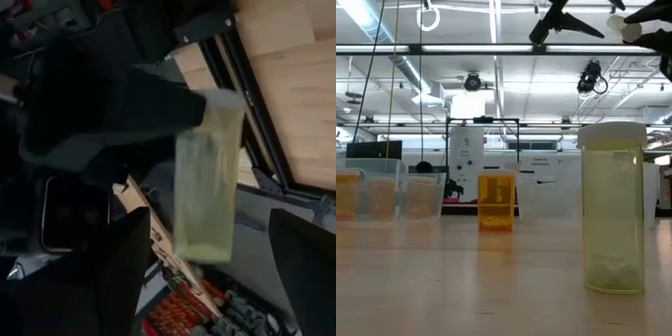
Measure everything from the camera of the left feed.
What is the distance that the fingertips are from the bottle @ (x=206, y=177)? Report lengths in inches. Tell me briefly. The gap between the jaw tips and the bottle @ (x=206, y=177) is about 0.9 inches.
